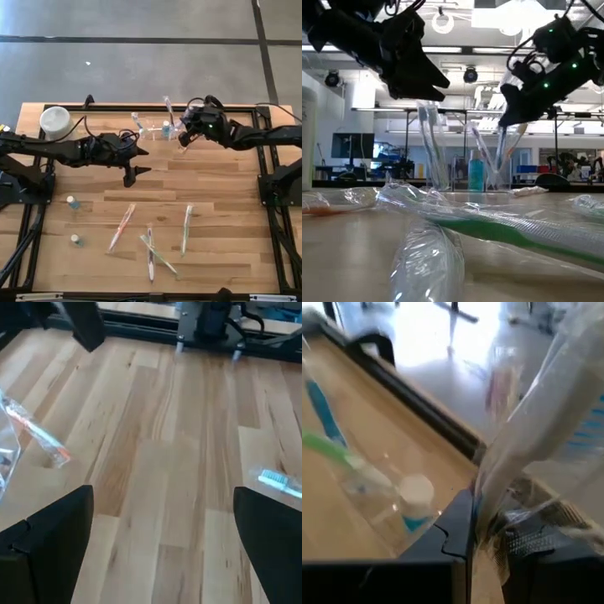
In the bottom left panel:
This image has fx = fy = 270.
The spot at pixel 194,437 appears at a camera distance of 36.7 centimeters.
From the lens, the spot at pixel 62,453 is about 32.7 centimeters away.
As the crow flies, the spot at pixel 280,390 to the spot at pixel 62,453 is 36.4 centimeters.
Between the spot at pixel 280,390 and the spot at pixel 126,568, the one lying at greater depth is the spot at pixel 280,390.
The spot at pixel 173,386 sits 43.8 centimeters from the camera.
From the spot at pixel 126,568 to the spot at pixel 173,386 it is 29.2 centimeters.
